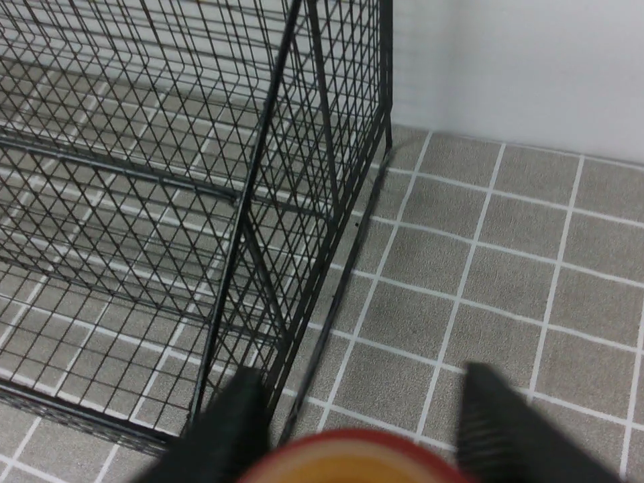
Tell me the distance from the viewpoint to the point at (372, 119).
A: 30.8 in
B: 14.9 in
B

What distance is the point at (639, 322) from the camera at?
A: 13.1 in
B: 22.4 in
A

Distance, the point at (639, 322) to the point at (63, 119)?
A: 16.4 in
B: 25.8 in
C: 6.7 in
D: 10.5 in
A

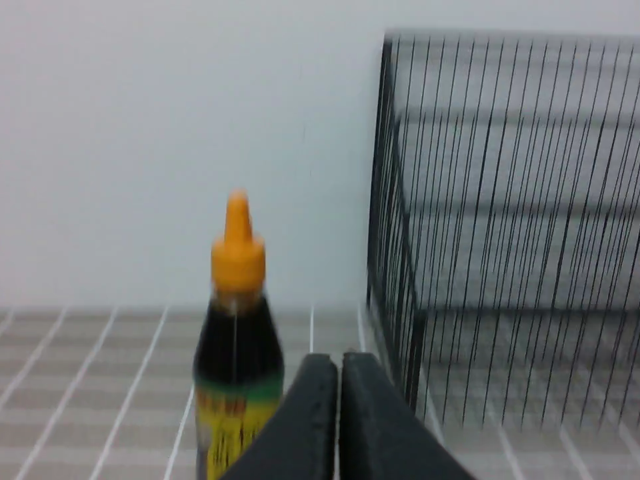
Tell me the distance from the viewpoint to the point at (195, 131).
A: 9.2 in
B: 43.4 in
C: 4.3 in
D: 20.0 in
D

What distance is the point at (626, 252) from the camera at?
A: 23.2 in
B: 11.1 in
A

Distance, the point at (626, 252) to the point at (293, 365)?
A: 63.6 in
B: 13.8 in
C: 29.6 in
D: 6.4 in
B

